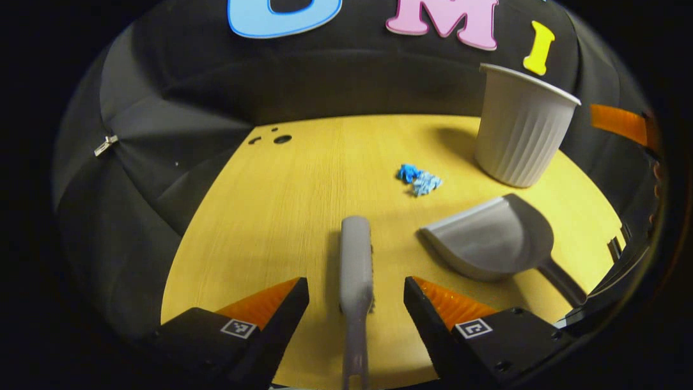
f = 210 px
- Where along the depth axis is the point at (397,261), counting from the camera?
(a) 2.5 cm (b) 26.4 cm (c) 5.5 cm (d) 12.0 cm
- (b)
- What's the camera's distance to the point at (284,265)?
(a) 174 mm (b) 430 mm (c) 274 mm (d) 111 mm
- (c)
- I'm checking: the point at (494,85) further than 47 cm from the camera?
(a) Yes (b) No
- (b)
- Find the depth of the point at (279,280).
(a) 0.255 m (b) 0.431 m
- (a)
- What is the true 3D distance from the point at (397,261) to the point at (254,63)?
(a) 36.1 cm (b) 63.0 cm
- (b)
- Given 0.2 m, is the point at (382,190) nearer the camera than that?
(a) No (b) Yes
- (a)
